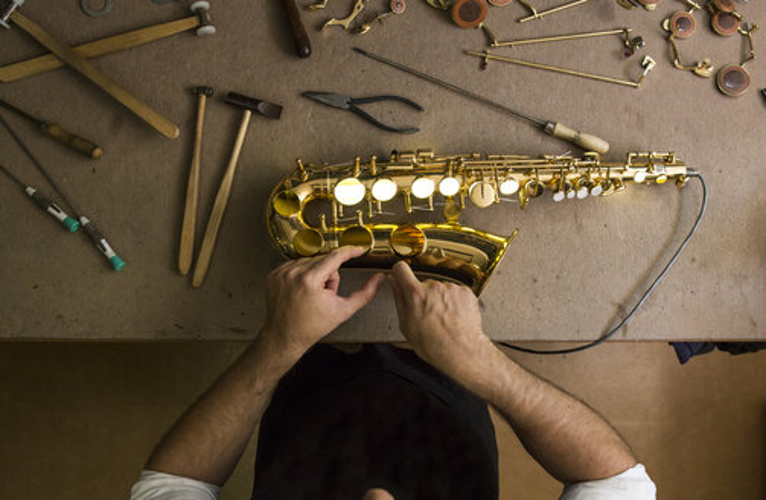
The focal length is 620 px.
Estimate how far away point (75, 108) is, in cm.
84.6
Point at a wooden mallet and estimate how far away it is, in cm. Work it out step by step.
Pixel: (229, 179)
Edges: (194, 285), (255, 99)
Apparent span = sqrt((255 - 194)^2 + (285 - 99)^2) = 196 px
Real span ≈ 26.7 cm
Depth = focal length * real span / apparent span = 620 * 26.7 / 196 = 84.5 cm
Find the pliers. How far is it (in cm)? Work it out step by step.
Pixel: (354, 102)
Edges: (303, 93), (419, 128)
Apparent span = sqrt((419 - 303)^2 + (128 - 93)^2) = 121 px
Real span ≈ 16.8 cm
Depth = focal length * real span / apparent span = 620 * 16.8 / 121 = 86.1 cm
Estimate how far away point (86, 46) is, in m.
0.839
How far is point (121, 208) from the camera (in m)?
0.841
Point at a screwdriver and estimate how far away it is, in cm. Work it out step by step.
Pixel: (468, 93)
Edges: (352, 48), (608, 148)
Apparent span = sqrt((608 - 352)^2 + (148 - 48)^2) = 275 px
Real span ≈ 38.2 cm
Depth = focal length * real span / apparent span = 620 * 38.2 / 275 = 86.1 cm
